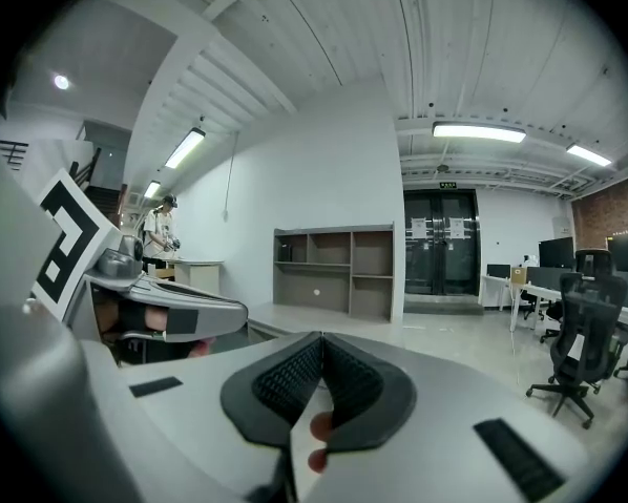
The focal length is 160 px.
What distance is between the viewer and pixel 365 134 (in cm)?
106.8

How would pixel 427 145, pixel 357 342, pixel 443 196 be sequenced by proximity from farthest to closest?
pixel 443 196 > pixel 427 145 > pixel 357 342

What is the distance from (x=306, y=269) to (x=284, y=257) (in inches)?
7.55

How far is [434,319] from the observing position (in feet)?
7.339

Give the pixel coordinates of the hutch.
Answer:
(334, 269)

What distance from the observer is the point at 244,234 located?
160.7 cm

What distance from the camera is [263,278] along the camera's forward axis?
56.86 inches

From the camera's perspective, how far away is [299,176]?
1316 mm

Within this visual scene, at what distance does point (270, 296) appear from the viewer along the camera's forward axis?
4.572 ft

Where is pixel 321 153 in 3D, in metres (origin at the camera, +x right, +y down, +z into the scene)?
(0.061, -0.831, 1.232)

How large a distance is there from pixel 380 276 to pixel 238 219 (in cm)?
154.3

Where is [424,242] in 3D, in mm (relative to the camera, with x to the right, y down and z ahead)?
(2415, -221, 3024)

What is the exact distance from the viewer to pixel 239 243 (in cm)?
163.2

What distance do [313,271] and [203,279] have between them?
43.17 inches

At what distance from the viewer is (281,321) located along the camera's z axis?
33.40 inches

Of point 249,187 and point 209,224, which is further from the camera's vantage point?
point 209,224

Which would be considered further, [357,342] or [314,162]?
[314,162]

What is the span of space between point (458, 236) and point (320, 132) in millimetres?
3407
